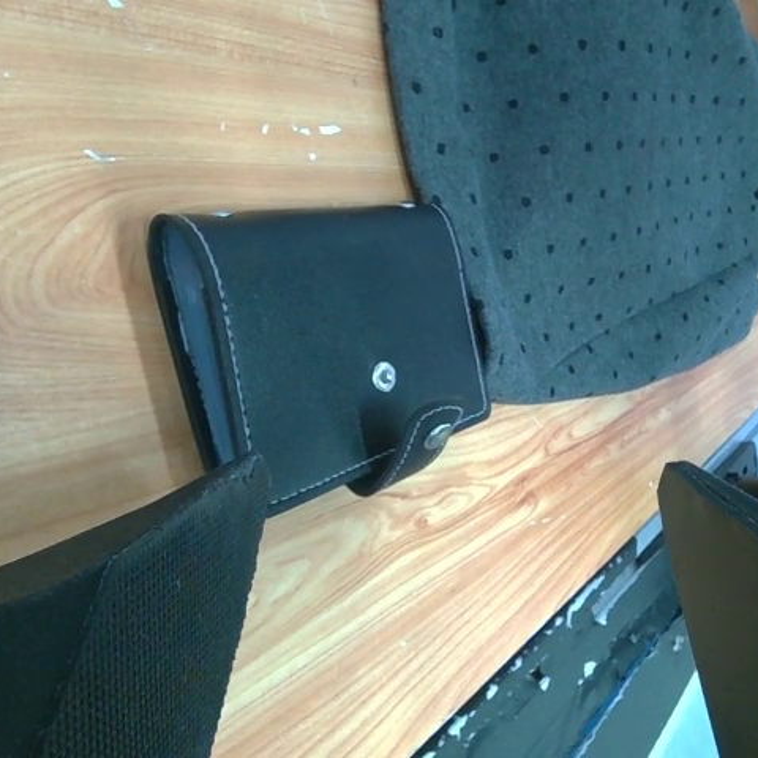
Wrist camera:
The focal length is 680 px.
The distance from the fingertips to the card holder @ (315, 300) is 2.6 inches.
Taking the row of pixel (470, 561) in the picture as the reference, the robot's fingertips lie above it.
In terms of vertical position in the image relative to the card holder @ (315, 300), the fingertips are further down.
